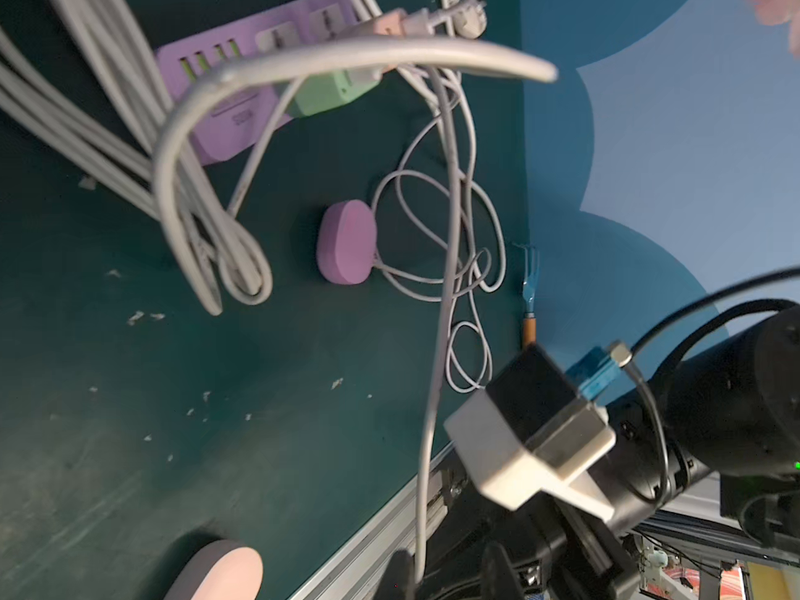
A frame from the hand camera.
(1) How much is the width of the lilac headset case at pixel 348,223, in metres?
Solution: 0.043 meters
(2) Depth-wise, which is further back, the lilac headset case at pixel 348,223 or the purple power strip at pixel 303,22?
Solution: the lilac headset case
